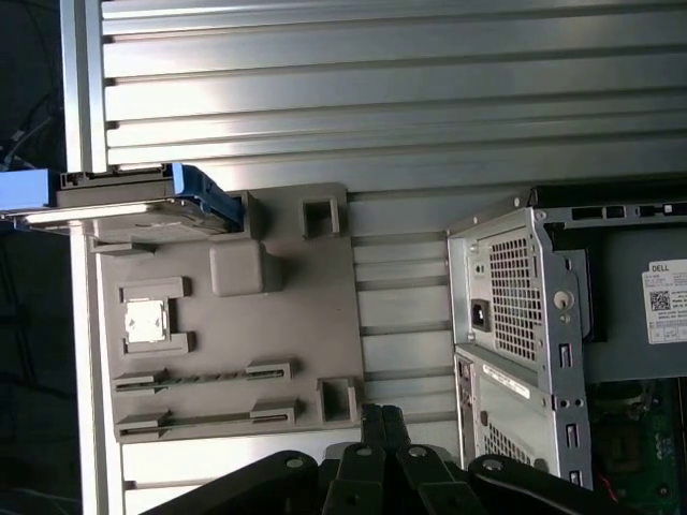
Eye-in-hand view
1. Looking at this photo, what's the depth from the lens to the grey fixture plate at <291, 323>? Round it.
37 centimetres
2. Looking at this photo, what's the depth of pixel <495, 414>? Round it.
28 centimetres
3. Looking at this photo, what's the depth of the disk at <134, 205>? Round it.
22 centimetres
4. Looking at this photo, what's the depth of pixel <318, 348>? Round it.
37 centimetres
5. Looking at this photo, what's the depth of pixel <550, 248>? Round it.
20 centimetres
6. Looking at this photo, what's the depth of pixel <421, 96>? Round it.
38 centimetres
